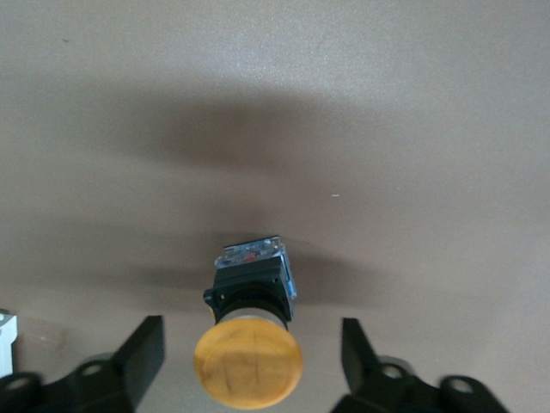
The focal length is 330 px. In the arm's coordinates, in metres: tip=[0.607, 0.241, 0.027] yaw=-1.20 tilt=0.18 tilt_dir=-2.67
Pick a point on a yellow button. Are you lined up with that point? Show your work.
Yellow button: pixel (249, 365)
Where the gripper would land: (255, 329)
Error right in the image ≈ -0.001 m
Error up in the image ≈ 0.020 m, ignoring height (the point only appears below the landing spot because of the viewpoint)
Image right, in the arm's axes = (cos(yaw), sin(yaw)) = (cos(-1.20), sin(-1.20)) = (0.362, -0.932)
Image up, in the arm's axes = (-sin(yaw), cos(yaw)) = (0.932, 0.362)
Move = error right × image right + error up × image up = -0.001 × (0.362, -0.932) + 0.020 × (0.932, 0.362) = (0.018, 0.008) m
Target = tip + move = (0.607, 0.241) + (0.018, 0.008) = (0.625, 0.249) m
Distance to move = √(0.018² + 0.008²) = 0.01970 m
Lined up (within 0.02 m)? 0.01970 < 0.02, so yes
